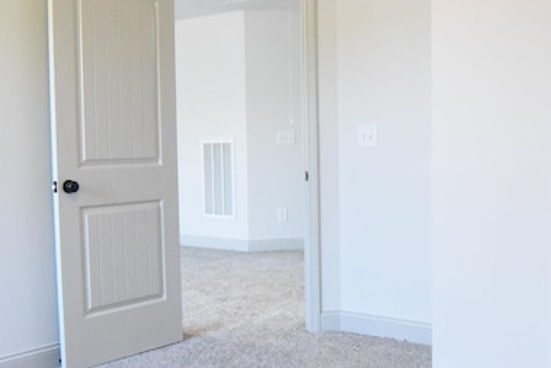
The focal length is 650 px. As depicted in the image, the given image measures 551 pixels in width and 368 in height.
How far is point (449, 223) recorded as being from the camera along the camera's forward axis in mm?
2660

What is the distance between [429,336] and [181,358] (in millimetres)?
1325

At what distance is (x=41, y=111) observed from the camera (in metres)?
3.34

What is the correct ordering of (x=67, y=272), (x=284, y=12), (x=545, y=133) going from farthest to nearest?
1. (x=284, y=12)
2. (x=67, y=272)
3. (x=545, y=133)

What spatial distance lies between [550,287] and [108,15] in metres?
2.45

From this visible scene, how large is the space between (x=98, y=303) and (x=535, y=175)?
220 centimetres

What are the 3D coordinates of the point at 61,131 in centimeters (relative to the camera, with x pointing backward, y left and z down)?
(-319, 100, -25)

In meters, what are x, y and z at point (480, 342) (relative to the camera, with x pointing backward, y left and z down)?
(-2.61, -0.84, 0.65)

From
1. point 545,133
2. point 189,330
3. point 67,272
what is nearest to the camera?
point 545,133

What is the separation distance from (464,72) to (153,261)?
1.95 metres

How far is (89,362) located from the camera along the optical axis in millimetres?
3319

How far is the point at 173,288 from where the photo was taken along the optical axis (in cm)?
369

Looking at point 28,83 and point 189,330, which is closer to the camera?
point 28,83

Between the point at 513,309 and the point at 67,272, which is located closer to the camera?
the point at 513,309

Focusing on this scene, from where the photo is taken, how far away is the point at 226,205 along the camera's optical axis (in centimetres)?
694

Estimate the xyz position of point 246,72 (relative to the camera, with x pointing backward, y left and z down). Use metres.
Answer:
(-6.72, 0.29, -1.14)

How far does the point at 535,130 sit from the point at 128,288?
2.19m

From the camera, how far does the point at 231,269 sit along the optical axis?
5778mm

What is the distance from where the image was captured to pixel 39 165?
10.9ft

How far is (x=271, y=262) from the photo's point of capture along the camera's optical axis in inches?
239

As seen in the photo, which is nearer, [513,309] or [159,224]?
[513,309]

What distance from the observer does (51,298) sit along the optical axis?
3.41 m

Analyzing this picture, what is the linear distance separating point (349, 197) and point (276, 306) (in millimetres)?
1107
